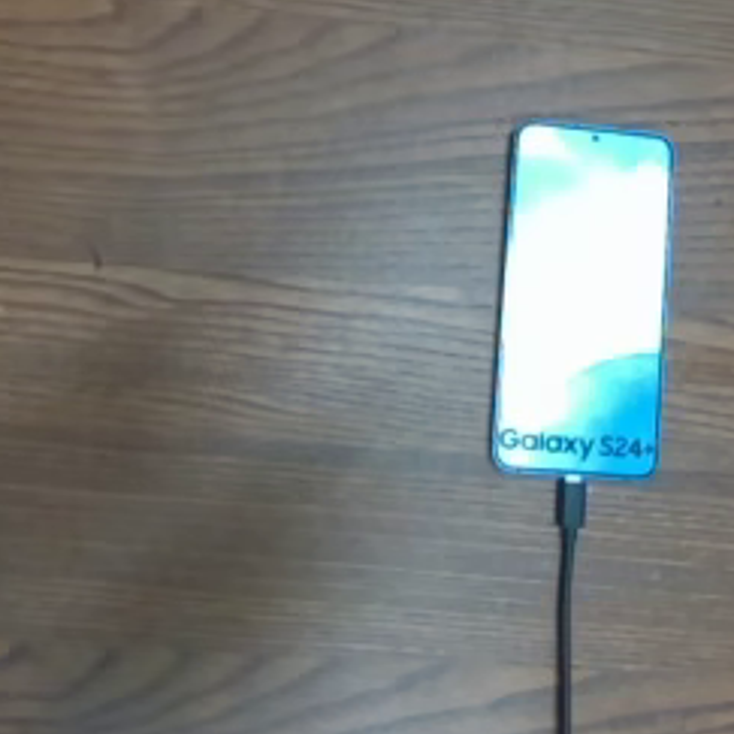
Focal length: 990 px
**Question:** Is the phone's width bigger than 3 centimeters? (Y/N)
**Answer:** Y

